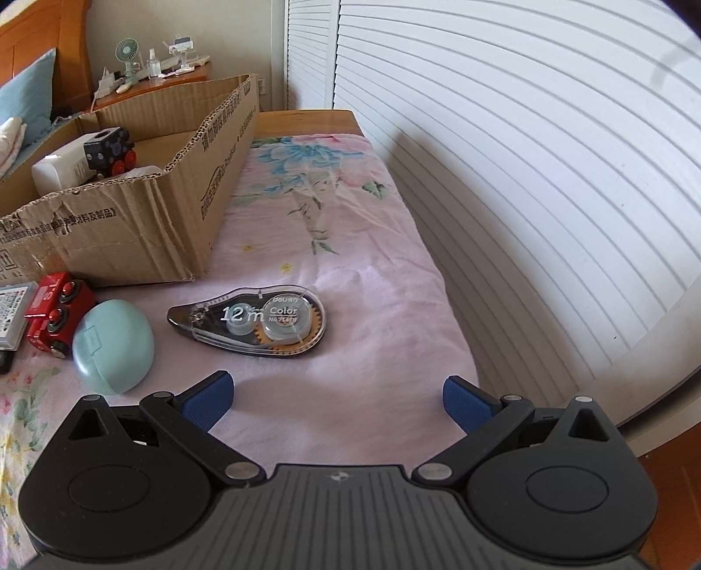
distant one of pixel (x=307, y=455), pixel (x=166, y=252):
Pixel (x=166, y=252)
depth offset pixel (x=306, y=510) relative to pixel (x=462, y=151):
-286 millimeters
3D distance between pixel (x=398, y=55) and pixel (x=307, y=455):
508 millimeters
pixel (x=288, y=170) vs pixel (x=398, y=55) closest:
Pixel (x=288, y=170)
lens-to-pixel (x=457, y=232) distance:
386 millimeters
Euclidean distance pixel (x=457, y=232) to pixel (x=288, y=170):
226 millimeters
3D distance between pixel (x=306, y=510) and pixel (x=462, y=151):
383 millimeters
